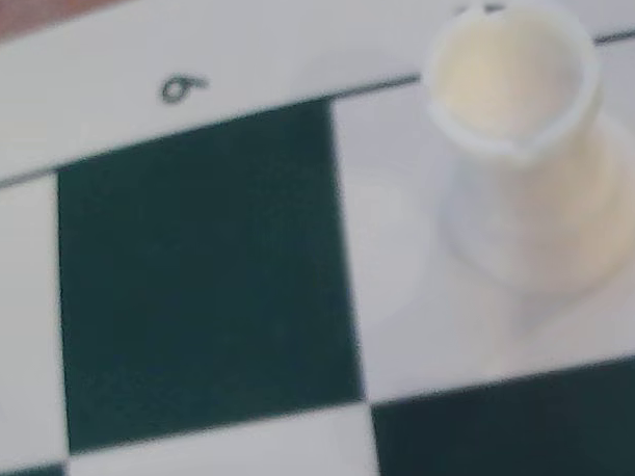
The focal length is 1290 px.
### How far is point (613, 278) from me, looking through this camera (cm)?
13.5

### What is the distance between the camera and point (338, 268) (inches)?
5.7

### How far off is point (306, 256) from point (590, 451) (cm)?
3.9

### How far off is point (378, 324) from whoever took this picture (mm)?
140

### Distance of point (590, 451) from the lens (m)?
0.129

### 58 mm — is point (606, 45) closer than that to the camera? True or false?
false

